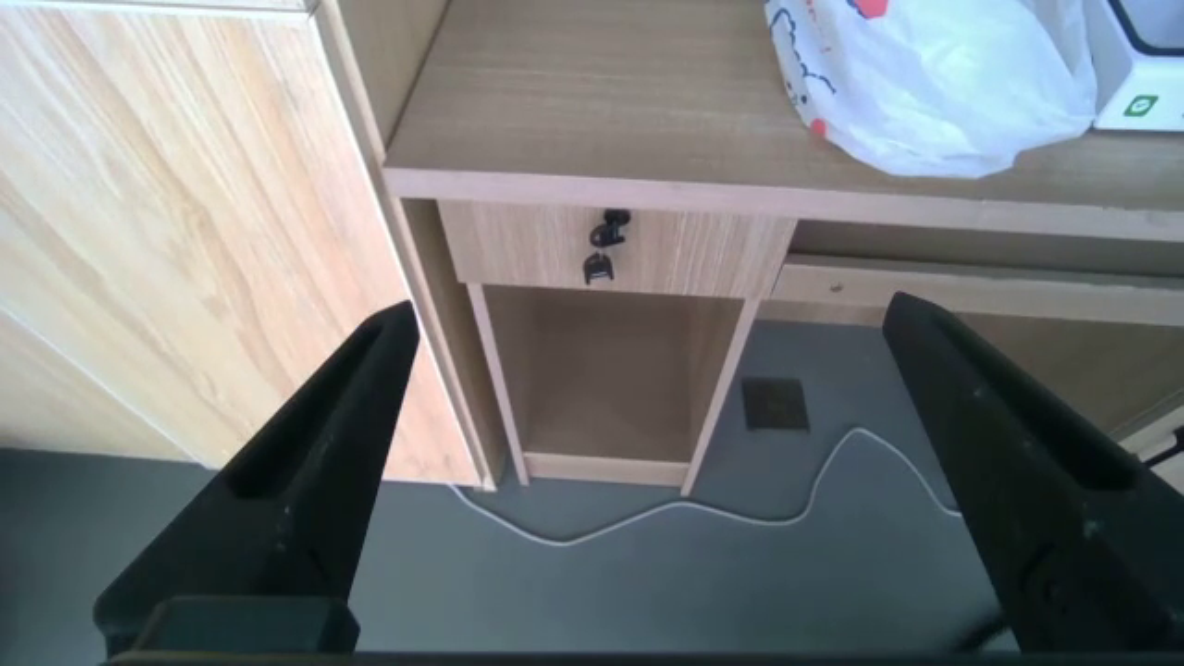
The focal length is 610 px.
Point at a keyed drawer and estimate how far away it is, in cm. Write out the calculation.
Position in the image: (685, 252)
Endpoints: (448, 241), (781, 258)
Apparent span = sqrt((781 - 448)^2 + (258 - 241)^2) = 333 px
Physical span: about 27.2 cm
Distance = focal length * physical span / apparent span = 610 * 27.2 / 333 = 49.8 cm
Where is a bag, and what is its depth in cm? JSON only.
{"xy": [944, 84], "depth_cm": 36.3}
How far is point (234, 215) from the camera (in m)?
0.47
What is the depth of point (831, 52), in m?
0.41
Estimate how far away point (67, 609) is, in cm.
89.0
